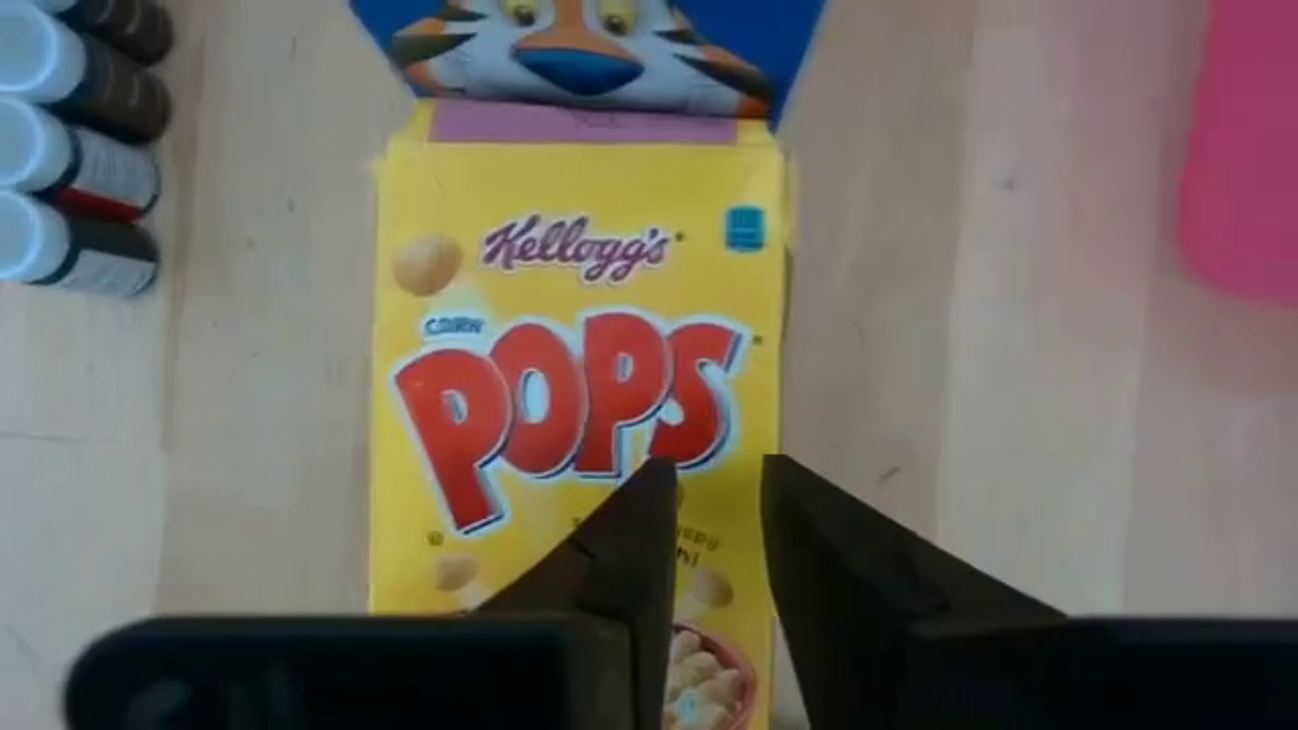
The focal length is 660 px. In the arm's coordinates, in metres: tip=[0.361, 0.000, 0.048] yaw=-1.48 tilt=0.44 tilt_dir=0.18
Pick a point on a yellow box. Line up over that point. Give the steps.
Yellow box: pixel (579, 386)
Going straight down, the gripper lands at: (715, 479)
Error right in the image: about -0.022 m
Error up in the image: about 0.015 m
Image right, in the arm's axes = (cos(yaw), sin(yaw)) = (cos(-1.48), sin(-1.48)) = (0.091, -0.996)
Image up, in the arm's axes = (-sin(yaw), cos(yaw)) = (0.996, 0.091)
Move = error right * image right + error up * image up = -0.022 * (0.091, -0.996) + 0.015 * (0.996, 0.091) = (0.013, 0.023) m
Goal = tip + move = (0.361, 0.000) + (0.013, 0.023) = (0.374, 0.023) m
Length of the move = sqrt(0.013^2 + 0.023^2) = 0.026 m
Lined up to begin with (within 0.02 m)? 0.026 >= 0.02, so no
